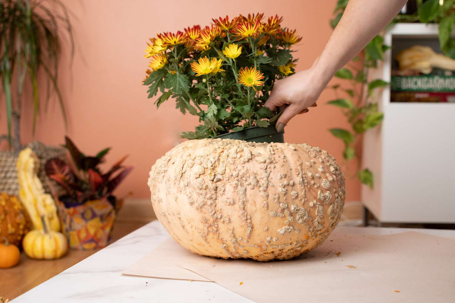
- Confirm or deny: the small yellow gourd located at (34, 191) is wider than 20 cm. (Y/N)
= N
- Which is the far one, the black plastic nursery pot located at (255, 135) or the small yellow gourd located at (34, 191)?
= small yellow gourd
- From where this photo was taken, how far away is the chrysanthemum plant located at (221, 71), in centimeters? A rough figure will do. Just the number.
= 96
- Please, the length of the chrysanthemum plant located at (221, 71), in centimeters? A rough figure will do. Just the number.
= 27
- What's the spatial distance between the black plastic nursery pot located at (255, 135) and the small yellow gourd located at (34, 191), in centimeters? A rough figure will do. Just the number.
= 104
